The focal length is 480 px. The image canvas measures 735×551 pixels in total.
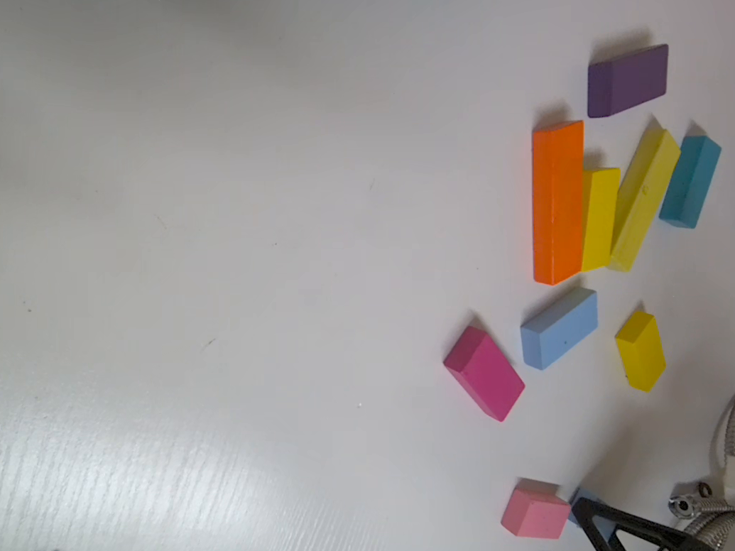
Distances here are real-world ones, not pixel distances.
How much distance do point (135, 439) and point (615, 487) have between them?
17.42 inches

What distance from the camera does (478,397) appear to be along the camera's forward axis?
11.97 inches

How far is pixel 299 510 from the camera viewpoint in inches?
9.81

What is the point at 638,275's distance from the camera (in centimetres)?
41.0

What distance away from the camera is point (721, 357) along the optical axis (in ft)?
1.781

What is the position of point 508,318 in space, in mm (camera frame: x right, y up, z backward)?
(88, -27, -325)

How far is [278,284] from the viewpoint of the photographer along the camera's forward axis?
0.219 meters

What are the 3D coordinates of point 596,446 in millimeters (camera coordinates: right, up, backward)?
(189, -137, -428)

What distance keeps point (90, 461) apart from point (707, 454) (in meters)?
0.641

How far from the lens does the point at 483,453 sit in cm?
33.7

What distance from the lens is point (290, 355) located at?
0.229m

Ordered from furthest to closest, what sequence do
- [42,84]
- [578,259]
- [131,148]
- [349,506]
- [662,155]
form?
1. [662,155]
2. [578,259]
3. [349,506]
4. [131,148]
5. [42,84]

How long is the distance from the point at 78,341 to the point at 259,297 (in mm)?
78

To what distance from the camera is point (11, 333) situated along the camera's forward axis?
155 millimetres

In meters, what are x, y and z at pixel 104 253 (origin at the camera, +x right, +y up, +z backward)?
(-0.102, 0.008, -0.171)

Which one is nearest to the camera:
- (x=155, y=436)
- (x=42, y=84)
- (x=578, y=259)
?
(x=42, y=84)

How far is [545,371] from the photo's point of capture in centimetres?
36.2

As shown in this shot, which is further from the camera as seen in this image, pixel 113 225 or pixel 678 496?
pixel 678 496

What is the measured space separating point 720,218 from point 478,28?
0.334 m

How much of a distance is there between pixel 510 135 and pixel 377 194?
0.098 metres

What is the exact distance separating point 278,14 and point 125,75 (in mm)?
68

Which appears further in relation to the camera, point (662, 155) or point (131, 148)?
point (662, 155)

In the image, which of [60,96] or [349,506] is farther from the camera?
[349,506]
